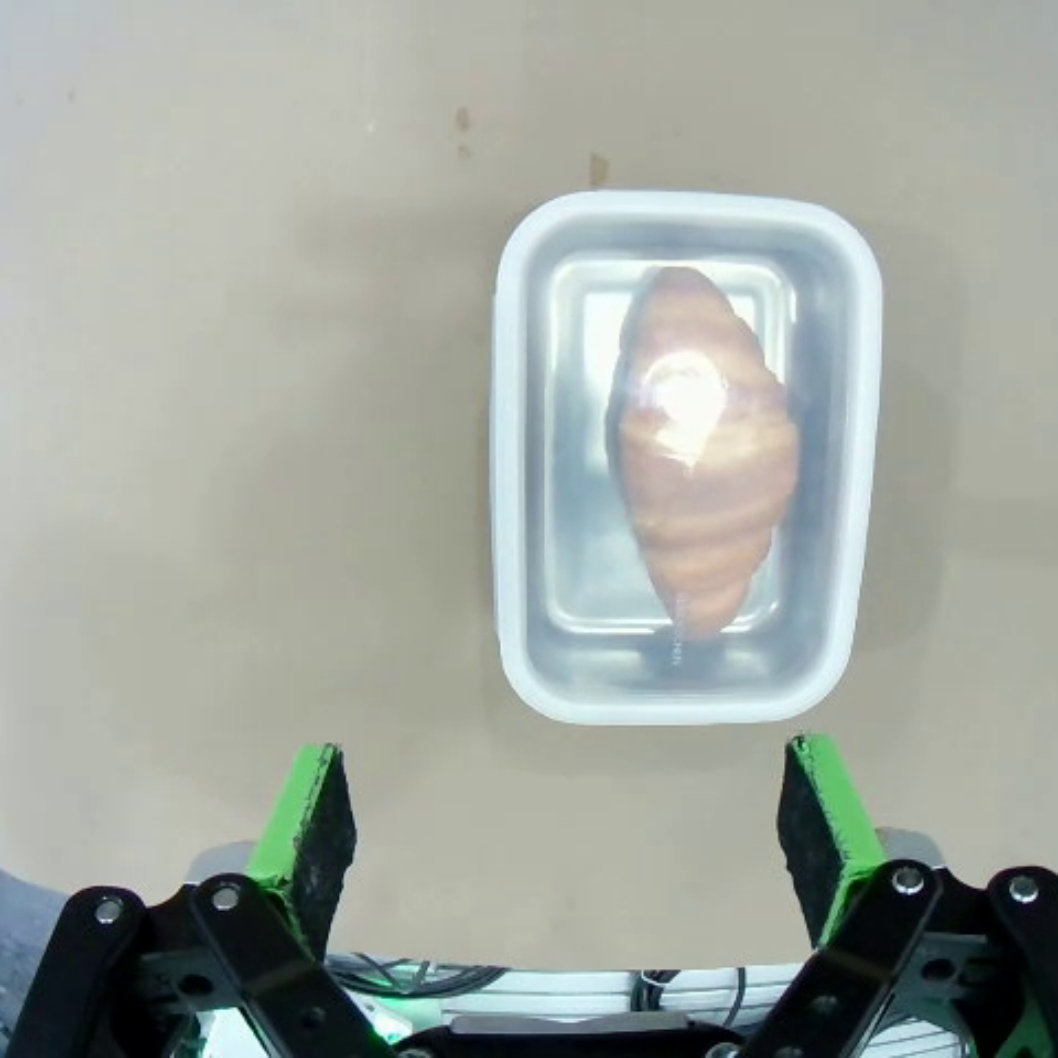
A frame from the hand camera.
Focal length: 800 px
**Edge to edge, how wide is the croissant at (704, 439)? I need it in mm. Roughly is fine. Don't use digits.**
Sixty-eight millimetres.

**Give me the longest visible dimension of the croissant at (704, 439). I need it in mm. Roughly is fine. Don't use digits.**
One hundred twenty-eight millimetres.

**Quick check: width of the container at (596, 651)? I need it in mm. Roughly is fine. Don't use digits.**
One hundred forty-one millimetres.

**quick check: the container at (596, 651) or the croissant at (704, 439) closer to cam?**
The croissant.

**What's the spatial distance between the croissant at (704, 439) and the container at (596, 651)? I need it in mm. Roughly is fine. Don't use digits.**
One hundred sixteen millimetres.

